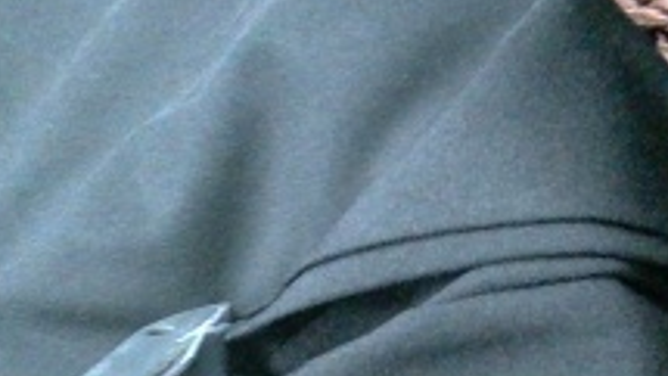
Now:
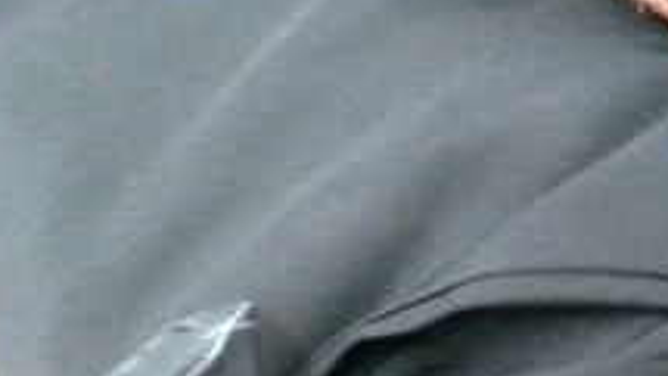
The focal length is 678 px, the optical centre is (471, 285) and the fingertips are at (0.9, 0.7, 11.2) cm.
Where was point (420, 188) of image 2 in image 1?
[258, 137]
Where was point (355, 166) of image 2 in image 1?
[193, 109]
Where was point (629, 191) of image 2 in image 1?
[495, 140]
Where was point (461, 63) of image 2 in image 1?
out of view
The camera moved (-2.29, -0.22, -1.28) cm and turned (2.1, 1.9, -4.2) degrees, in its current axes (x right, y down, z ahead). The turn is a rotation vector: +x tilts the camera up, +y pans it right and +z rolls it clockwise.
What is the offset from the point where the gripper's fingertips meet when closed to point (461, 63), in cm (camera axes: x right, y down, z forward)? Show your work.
In image 1: out of view, so can't triangulate
Depth ≈ 10.5 cm
Right of the camera = (x - centre x) × depth / focal length = (461 - 471) × 10.5 / 678 = -0.2 cm
Down from the camera = (y - centre y) × depth / focal length = (63 - 285) × 10.5 / 678 = -3.4 cm
From the fingertips = (right, down, depth) - fingertips = (-0.2, -3.4, 10.5) - (0.9, 0.7, 11.2) = (-1.1, -4.1, -0.7) cm
If I closed now, would that point be between the fingertips? no
